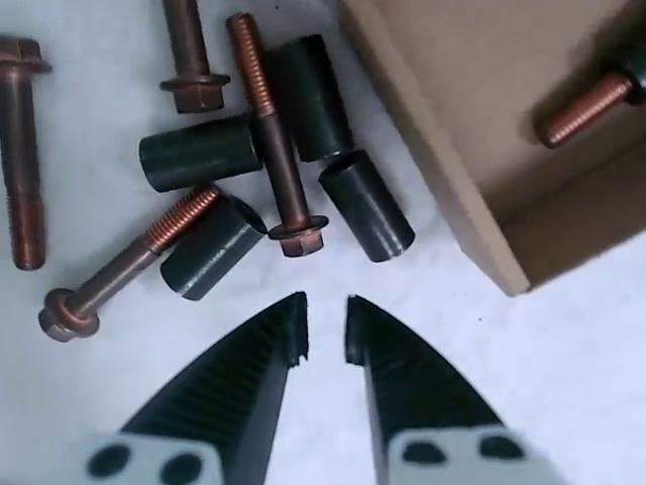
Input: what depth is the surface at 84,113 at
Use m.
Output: 0.144 m
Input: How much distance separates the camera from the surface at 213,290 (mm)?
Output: 165 mm
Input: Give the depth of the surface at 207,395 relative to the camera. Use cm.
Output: 9.1 cm
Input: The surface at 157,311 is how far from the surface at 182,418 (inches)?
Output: 3.5 in
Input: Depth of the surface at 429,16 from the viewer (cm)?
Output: 14.0 cm
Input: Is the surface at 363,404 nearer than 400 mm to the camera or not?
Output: yes
